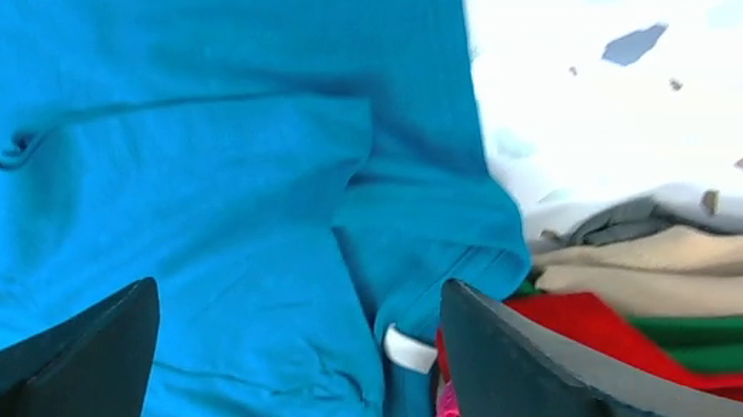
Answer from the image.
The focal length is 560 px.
<question>On which side, left or right, of the fingers is the cloth seen at (195,82)?
1) left
2) right</question>
<answer>1</answer>
<question>How far forward of the tool tip is the cloth seen at (195,82), along the tool axis?
1) 8.7 cm
2) 13.4 cm
3) 20.6 cm</question>
<answer>1</answer>
